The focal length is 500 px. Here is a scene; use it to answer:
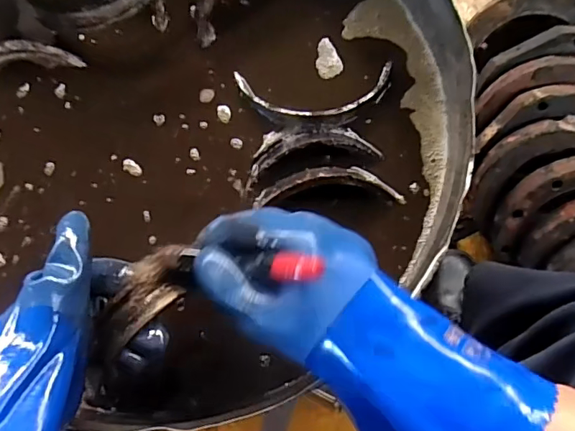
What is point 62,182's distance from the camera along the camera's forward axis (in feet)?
1.637

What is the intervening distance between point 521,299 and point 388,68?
268 millimetres

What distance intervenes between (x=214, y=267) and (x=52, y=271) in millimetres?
115

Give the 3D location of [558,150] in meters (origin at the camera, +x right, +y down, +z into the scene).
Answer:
(0.379, -0.091, 0.693)

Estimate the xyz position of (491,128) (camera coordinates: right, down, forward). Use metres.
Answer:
(0.301, -0.129, 0.731)

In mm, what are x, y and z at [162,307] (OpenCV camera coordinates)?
(-99, 72, 390)

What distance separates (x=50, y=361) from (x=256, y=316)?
139 millimetres

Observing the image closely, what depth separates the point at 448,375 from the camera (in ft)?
0.903

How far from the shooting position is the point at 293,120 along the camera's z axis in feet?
1.656

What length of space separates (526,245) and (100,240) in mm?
567

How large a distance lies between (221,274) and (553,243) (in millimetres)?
539

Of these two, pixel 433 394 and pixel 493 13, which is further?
pixel 493 13

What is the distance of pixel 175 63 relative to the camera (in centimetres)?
53.2

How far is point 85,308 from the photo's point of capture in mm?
358

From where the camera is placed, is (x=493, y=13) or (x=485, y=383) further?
(x=493, y=13)

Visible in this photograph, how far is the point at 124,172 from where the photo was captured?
0.499 m

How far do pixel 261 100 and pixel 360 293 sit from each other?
271 millimetres

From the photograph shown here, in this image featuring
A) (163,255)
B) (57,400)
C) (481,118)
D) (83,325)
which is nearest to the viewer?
(57,400)

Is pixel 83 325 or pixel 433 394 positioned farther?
pixel 83 325

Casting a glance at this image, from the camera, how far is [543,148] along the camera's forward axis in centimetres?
69.3

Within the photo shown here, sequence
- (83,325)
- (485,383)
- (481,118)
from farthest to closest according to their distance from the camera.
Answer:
(481,118) → (83,325) → (485,383)

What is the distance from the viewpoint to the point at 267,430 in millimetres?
726

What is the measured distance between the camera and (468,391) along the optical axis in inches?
10.68
